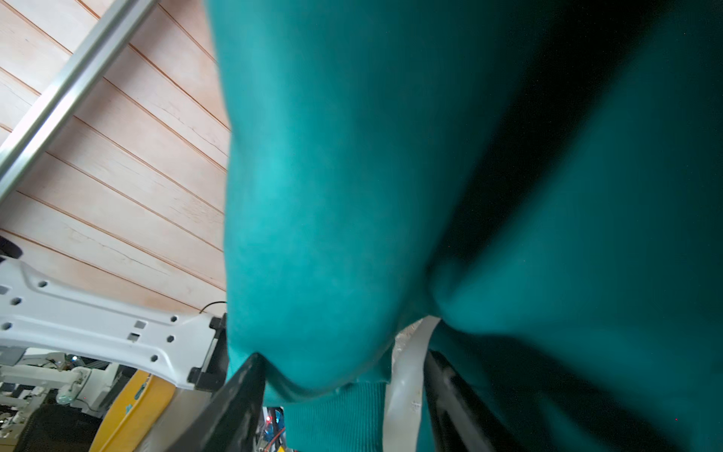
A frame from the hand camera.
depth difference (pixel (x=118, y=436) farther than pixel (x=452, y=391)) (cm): 46.0
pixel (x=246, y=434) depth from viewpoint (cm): 7.9
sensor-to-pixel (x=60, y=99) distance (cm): 37.1
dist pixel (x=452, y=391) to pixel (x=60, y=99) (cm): 58.5
